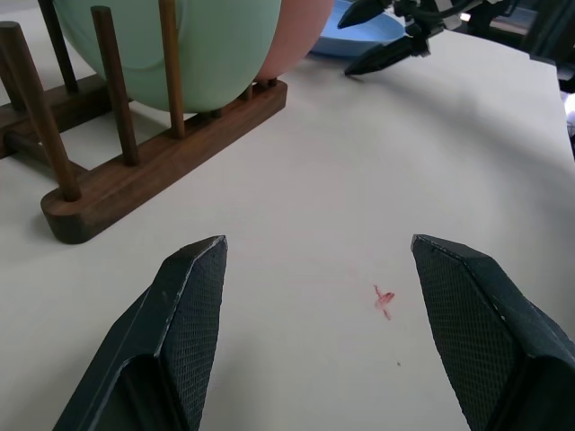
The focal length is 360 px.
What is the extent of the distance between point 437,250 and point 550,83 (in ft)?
1.769

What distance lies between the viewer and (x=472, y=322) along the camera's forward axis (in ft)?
0.233

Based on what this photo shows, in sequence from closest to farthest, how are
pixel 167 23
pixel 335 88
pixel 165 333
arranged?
1. pixel 165 333
2. pixel 167 23
3. pixel 335 88

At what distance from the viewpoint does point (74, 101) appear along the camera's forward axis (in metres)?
0.247

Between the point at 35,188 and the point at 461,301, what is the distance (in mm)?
235

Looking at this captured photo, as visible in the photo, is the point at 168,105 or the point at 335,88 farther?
the point at 335,88

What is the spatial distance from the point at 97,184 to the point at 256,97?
0.150 meters

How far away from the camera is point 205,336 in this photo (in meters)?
0.080

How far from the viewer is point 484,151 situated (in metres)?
0.319

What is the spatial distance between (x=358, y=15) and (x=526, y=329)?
1.278ft

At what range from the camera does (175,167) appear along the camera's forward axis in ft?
0.722

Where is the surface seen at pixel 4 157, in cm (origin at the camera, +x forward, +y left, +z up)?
(22.4, 18.2, 3.8)

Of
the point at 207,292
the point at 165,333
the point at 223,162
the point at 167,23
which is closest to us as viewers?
the point at 165,333

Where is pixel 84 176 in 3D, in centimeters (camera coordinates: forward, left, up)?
(18.7, 10.9, 2.2)

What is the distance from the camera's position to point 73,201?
0.174 meters

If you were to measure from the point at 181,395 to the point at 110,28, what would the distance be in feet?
0.506

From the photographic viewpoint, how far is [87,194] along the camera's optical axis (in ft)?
0.587

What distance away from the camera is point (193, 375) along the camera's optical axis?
0.072 metres

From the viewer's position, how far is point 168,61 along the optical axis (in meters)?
0.184

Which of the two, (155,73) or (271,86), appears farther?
(271,86)

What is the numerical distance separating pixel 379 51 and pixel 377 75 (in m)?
0.041

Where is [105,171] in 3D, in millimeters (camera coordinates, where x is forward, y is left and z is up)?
(192, 100, 25)
